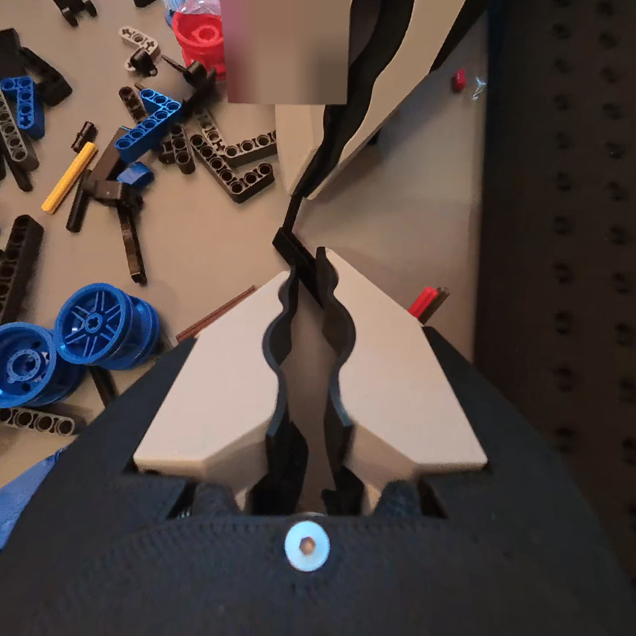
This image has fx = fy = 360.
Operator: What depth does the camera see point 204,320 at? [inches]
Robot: 5.9 in
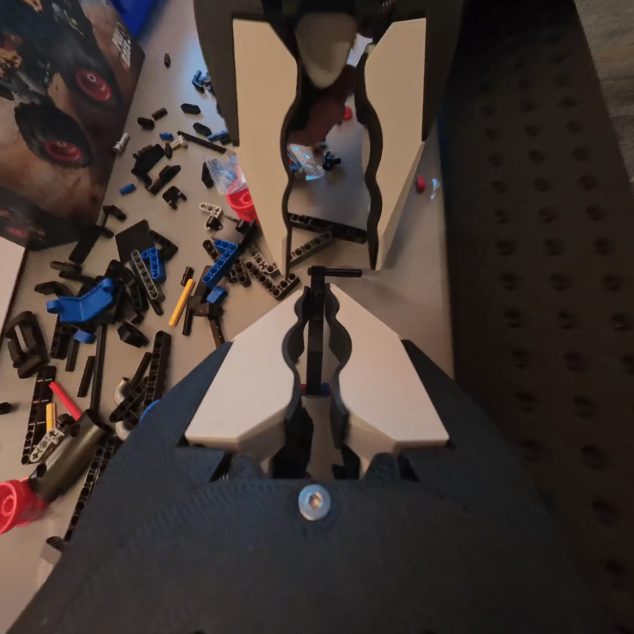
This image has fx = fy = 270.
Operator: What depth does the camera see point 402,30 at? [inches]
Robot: 4.1 in
